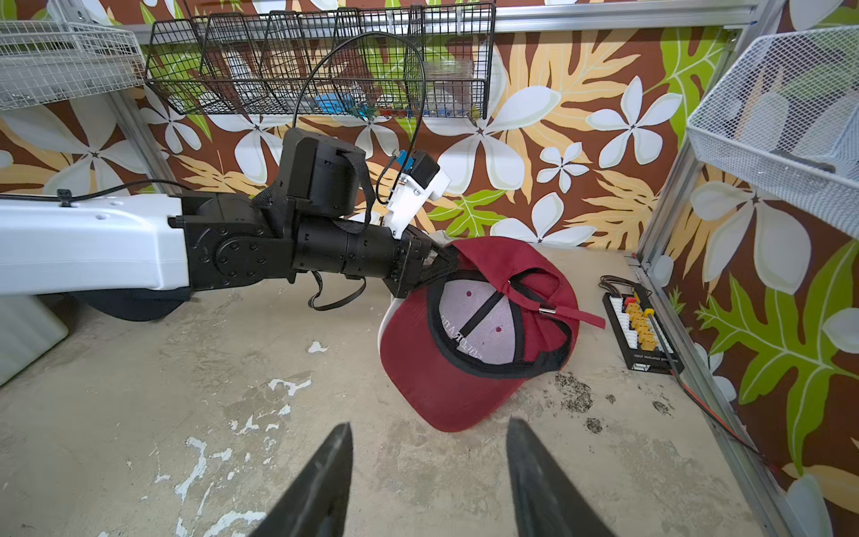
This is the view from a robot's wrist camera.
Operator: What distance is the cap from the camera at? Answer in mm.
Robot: 464 mm
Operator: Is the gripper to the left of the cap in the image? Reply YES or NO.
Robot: YES
